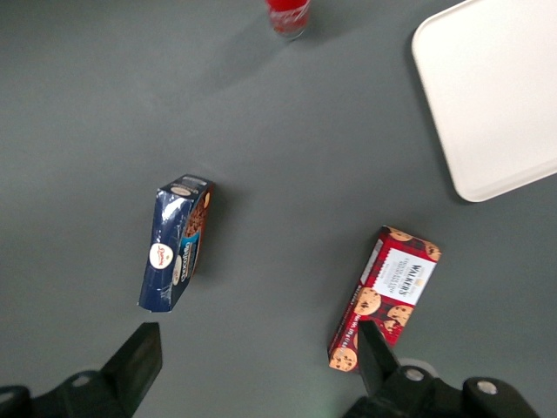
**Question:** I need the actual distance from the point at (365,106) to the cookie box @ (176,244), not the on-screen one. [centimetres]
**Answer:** 29.7

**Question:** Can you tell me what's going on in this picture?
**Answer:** A robot gripper's dark fingers reach in over a grey surface holding a blue box, a red box, a white tray-like object and part of a red-topped bottle or jar.

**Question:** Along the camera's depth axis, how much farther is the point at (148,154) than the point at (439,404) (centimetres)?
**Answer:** 36.7

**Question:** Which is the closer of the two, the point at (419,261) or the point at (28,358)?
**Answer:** point at (419,261)

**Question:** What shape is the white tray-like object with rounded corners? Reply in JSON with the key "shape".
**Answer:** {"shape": "rectangular"}

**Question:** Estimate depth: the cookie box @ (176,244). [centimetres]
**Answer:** 39.0

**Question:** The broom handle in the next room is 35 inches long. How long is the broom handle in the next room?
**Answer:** The broom handle is 35 inches long.

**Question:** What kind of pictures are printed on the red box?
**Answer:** The red box is printed with pictures of round cookies dotted with dark chips.

